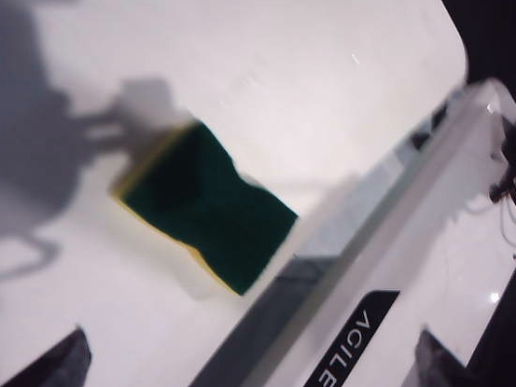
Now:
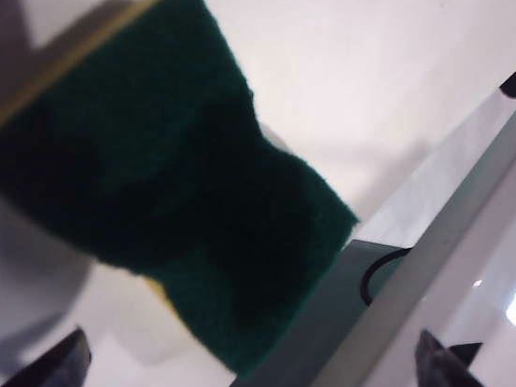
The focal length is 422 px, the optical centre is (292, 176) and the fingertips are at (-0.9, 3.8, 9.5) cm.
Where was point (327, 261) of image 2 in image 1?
[282, 238]
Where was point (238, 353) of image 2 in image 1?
[238, 281]
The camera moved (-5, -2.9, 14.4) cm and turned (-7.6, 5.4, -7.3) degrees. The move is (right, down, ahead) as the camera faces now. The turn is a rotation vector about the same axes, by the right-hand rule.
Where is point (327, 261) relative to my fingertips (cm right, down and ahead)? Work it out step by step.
Match in image 1: (282, 238)
Lens distortion: small
With the camera's turn undone = (282, 238) rotated by (7.6, -5.4, 7.3) degrees = (238, 178)
Parallax in x = 238 - 327 = -89 px
Pixels from centre = 238 - 292 = -54 px
Depth = (focal length * move right - pixels from centre * move ahead) / parallax = (422 * (-5) - (-54) * 14.4) / (-89) = (-2110 - (-777.6)) / (-89) = -1332.4 / (-89) = 15.0 cm
Right of the camera = (x - centre x) * depth / focal length = (327 - 292) * 15.0 / 422 = 1.2 cm
Down from the camera = (y - centre y) * depth / focal length = (261 - 176) * 15.0 / 422 = 3.0 cm
From the fingertips = (right, down, depth) - fingertips = (1.2, 3.0, 15.0) - (-0.9, 3.8, 9.5) = (2.1, -0.8, 5.5) cm
Between the fingers? no
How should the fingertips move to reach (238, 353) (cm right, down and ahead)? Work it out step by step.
Match in image 1: (238, 281)
Lens distortion: small
With the camera's turn undone = (238, 281) rotated by (7.6, -5.4, 7.3) degrees = (189, 214)
Parallax in y = 214 - 353 = -139 px
Pixels from centre = 214 - 176 = 38 px
Depth = (focal length * move down - pixels from centre * move ahead) / parallax = (422 * (-2.9) - 38 * 14.4) / (-139) = (-1223.8 - 547.2) / (-139) = -1771 / (-139) = 12.7 cm
Right of the camera = (x - centre x) * depth / focal length = (238 - 292) * 12.7 / 422 = -1.6 cm
Down from the camera = (y - centre y) * depth / focal length = (353 - 176) * 12.7 / 422 = 5.3 cm
From the fingertips = (right, down, depth) - fingertips = (-1.6, 5.3, 12.7) - (-0.9, 3.8, 9.5) = (-0.7, 1.5, 3.2) cm
Between the fingers? no
